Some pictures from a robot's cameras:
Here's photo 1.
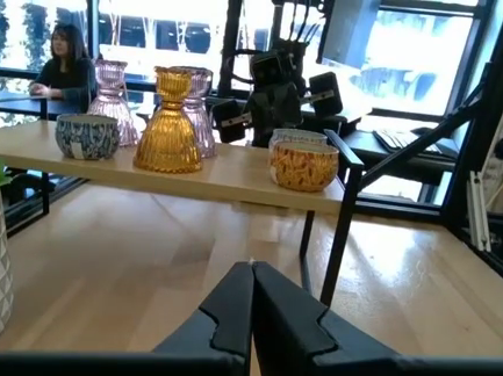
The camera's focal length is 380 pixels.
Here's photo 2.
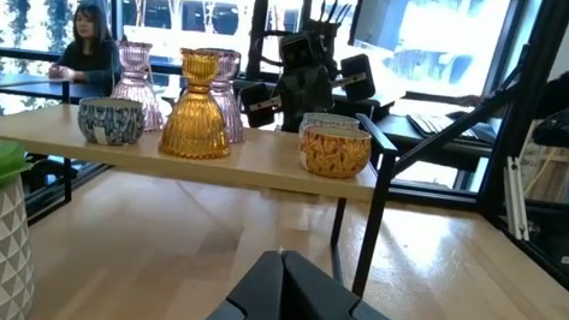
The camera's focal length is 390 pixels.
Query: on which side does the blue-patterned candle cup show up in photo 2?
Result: Left
